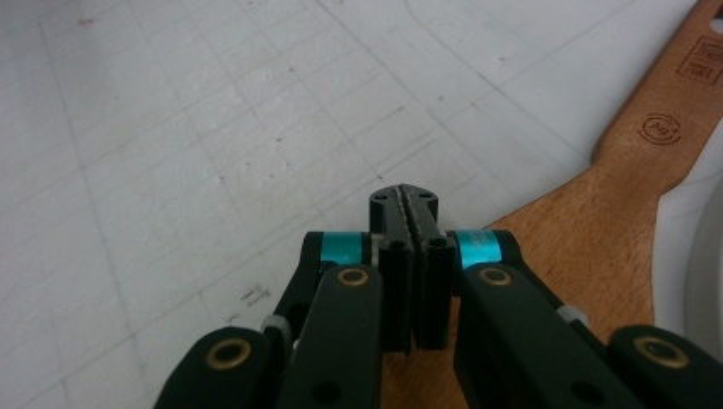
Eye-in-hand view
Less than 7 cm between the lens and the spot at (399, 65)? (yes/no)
no
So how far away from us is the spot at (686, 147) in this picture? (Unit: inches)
Looks like 4.1 in.
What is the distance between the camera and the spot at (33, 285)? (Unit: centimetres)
It's 13.1 cm away.
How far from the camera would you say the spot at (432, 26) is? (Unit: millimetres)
155 mm, roughly.
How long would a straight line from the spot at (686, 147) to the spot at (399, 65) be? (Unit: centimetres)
9.7 cm
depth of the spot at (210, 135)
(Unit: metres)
Roughly 0.148 m.
